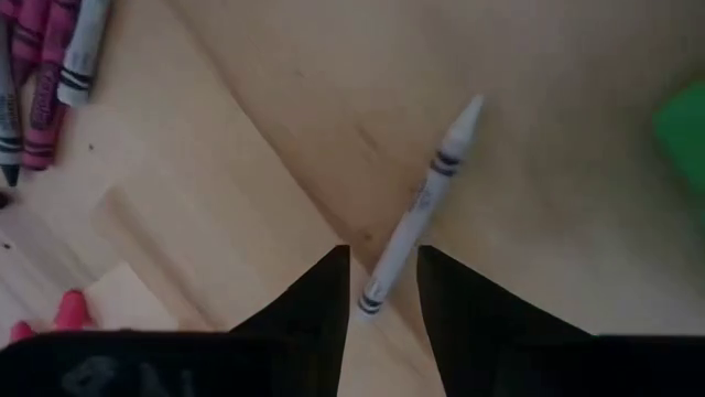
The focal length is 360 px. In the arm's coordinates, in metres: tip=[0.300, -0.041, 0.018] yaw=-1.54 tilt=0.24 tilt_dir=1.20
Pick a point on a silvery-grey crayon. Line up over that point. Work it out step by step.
Silvery-grey crayon: pixel (419, 210)
Where the gripper would land: (396, 240)
Gap right in the image ≈ 0.007 m
Gap up in the image ≈ 0.012 m
Image right, in the arm's axes = (cos(yaw), sin(yaw)) = (cos(-1.54), sin(-1.54)) = (0.031, -1.000)
Image up, in the arm's axes = (-sin(yaw), cos(yaw)) = (1.000, 0.031)
Move = gap right · image right + gap up · image up = 0.007 · (0.031, -1.000) + 0.012 · (1.000, 0.031) = (0.012, -0.007) m
New position = tip + move = (0.300, -0.041) + (0.012, -0.007) = (0.312, -0.048) m
Length of the move = √(0.012² + (-0.007)²) = 0.014 m
Already lined up (within 0.02 m)? 0.014 < 0.02, so yes
